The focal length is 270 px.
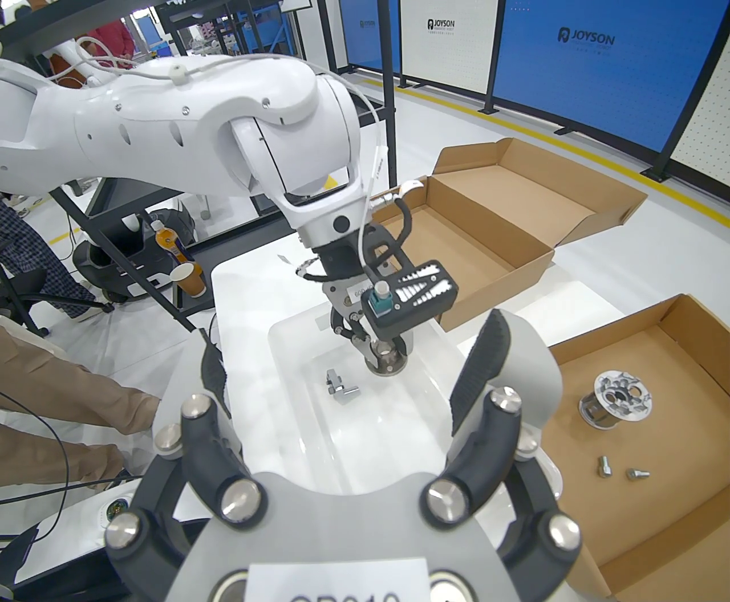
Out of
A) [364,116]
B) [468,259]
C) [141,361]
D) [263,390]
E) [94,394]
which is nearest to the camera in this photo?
[263,390]

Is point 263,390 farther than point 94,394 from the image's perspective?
No

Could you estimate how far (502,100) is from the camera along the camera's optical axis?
6.328ft

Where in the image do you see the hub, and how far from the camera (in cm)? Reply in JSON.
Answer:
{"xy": [389, 360], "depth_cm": 35.5}

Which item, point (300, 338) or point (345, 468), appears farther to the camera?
point (300, 338)

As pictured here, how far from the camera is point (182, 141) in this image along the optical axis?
0.206m

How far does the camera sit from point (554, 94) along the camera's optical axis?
5.281 ft

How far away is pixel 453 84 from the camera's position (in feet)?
7.249

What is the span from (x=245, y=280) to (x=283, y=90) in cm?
40.9

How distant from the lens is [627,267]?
112.4cm

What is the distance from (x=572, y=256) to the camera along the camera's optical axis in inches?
48.21

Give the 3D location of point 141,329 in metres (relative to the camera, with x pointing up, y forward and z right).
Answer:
(-0.162, 1.393, -1.129)

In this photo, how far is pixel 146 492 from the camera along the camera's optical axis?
0.224ft

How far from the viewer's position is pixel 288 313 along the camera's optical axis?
1.570ft

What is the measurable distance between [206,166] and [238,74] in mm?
75

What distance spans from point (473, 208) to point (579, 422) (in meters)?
0.374

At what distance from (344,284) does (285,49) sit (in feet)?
12.989

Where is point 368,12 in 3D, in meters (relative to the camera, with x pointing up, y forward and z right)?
(3.019, 2.654, 0.107)
